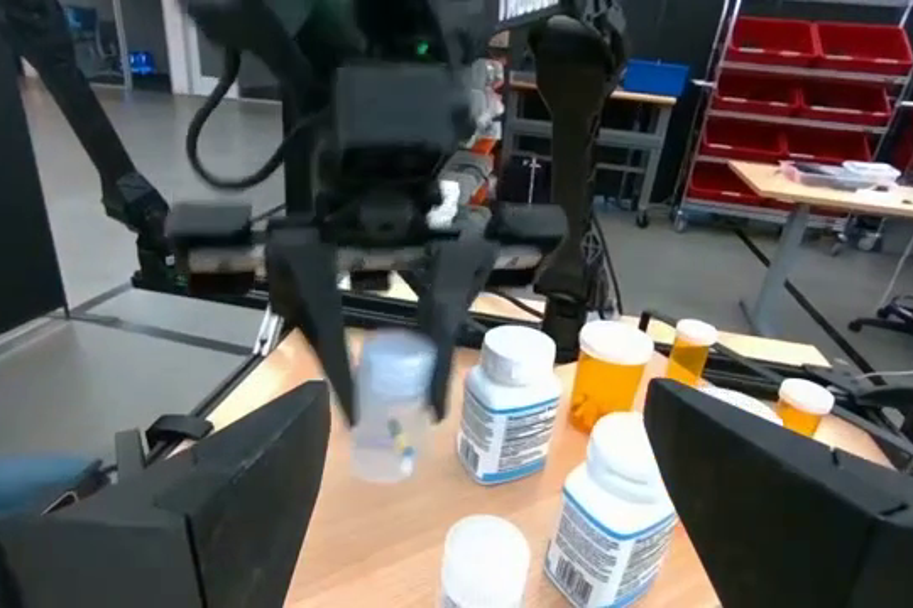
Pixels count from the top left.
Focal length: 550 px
Query: will need to grip the small white-capped bottle at 394,370, how wide is it
I need it in metres. Digits only.
Result: 0.029
Query: distance from camera to the white cap at 486,556 (metres)? Digits only.
Result: 0.195
Query: the depth at the small white-capped bottle at 394,370 (metres)? Digits only.
Result: 0.219
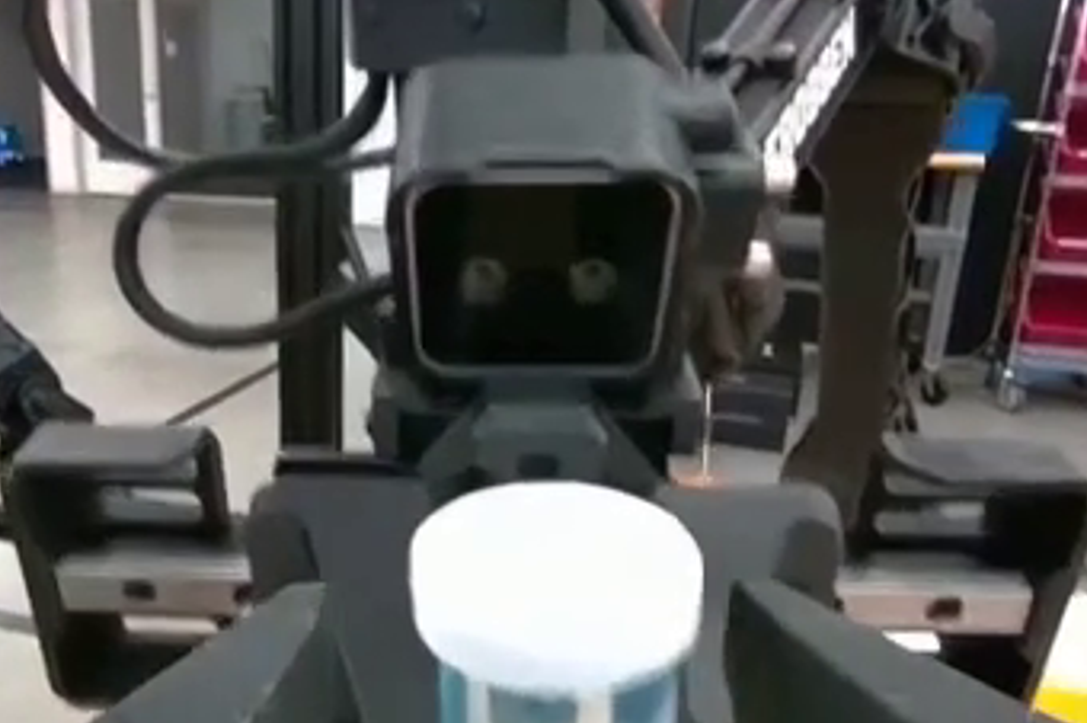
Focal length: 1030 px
Query: will need to grip the white cap at 554,564, how wide is it
I need it in metres. Digits only.
Result: 0.026
Query: distance from camera to the white cap at 554,564 (metres)? Digits only.
Result: 0.093
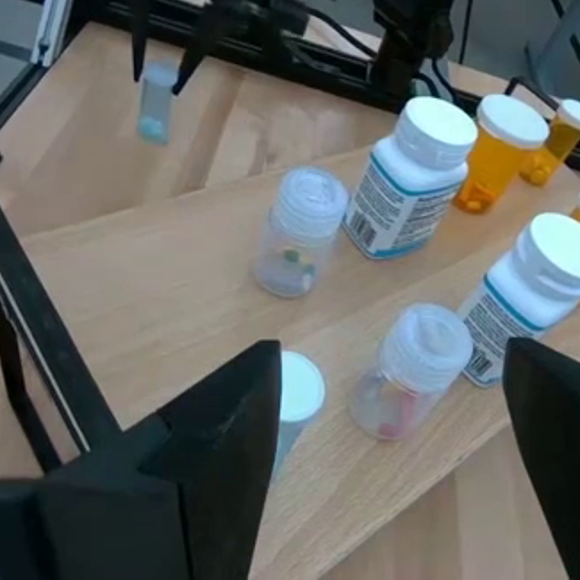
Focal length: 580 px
Query: distance from camera to the small white-capped bottle at 427,347 (metres)? Digits only.
Result: 0.217
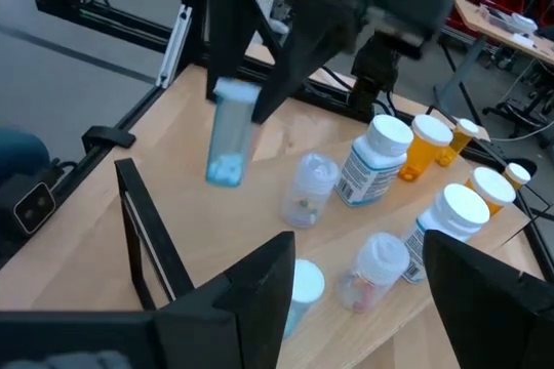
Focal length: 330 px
Query: distance from camera to the ribbed white cap at 431,129 (metres)? Digits only.
Result: 0.343
